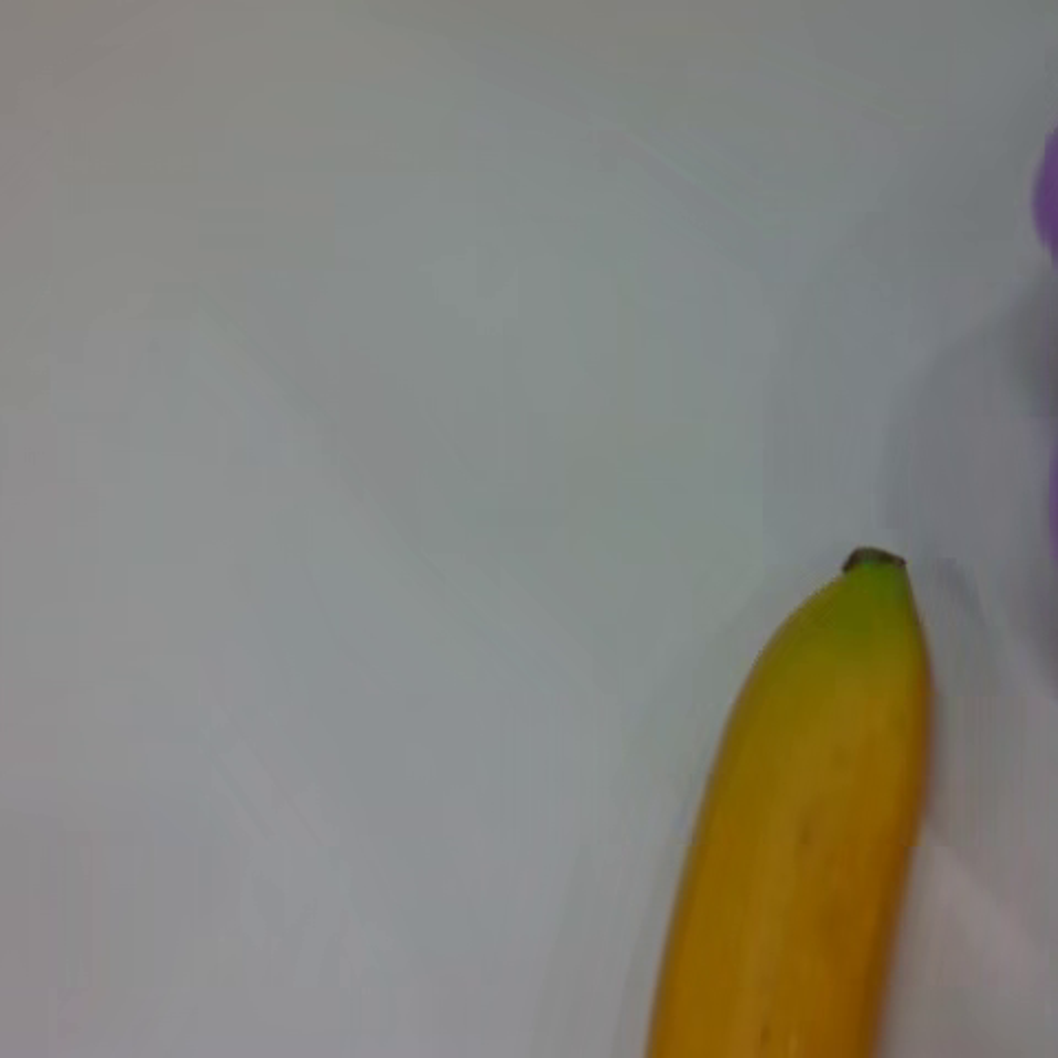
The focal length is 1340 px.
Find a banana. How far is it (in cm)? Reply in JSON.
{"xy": [781, 935], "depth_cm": 21.7}
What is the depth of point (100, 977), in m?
0.288
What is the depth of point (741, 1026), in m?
0.214
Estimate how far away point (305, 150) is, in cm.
36.3
